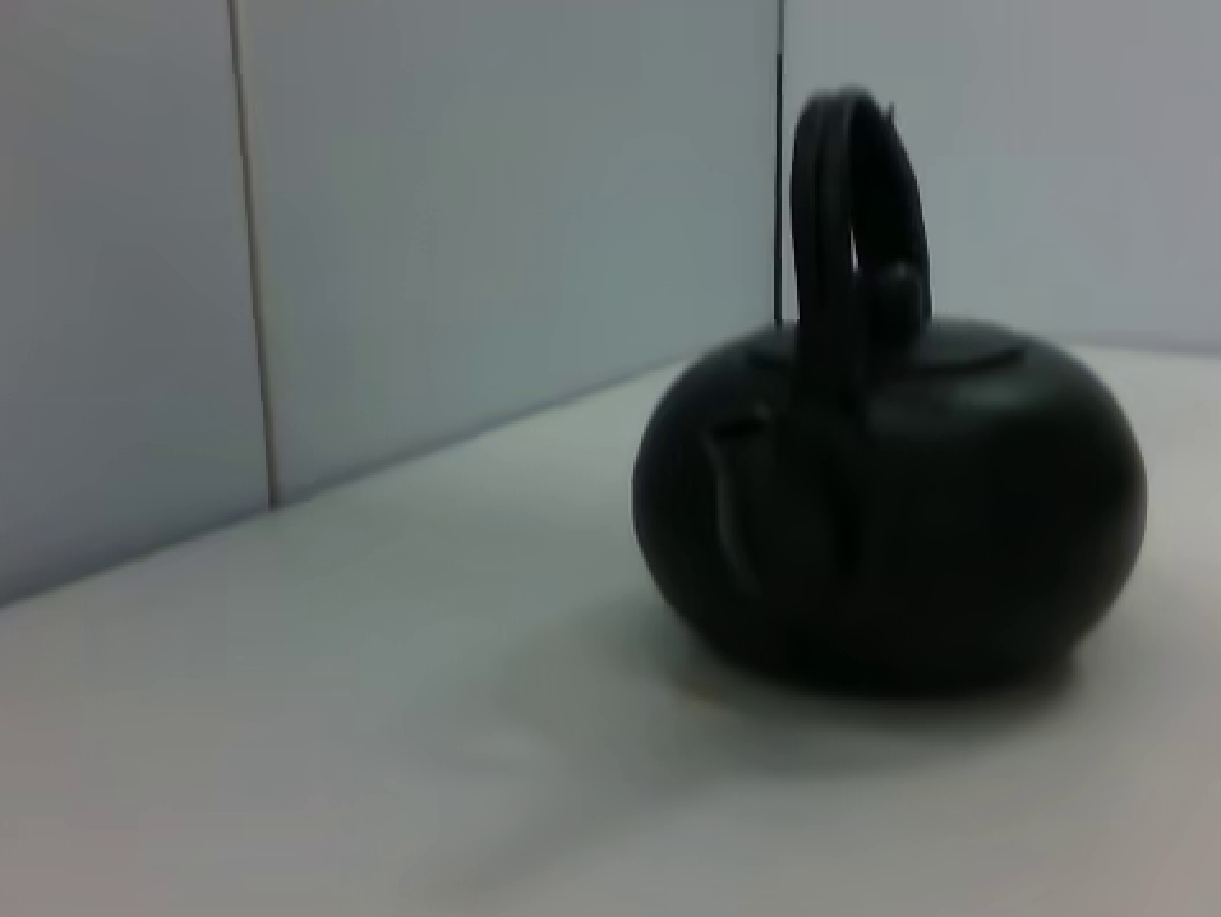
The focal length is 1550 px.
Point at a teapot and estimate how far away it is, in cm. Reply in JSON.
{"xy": [887, 504], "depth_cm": 37.3}
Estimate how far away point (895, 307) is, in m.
0.408
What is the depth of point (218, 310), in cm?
56.8
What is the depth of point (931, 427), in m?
0.376
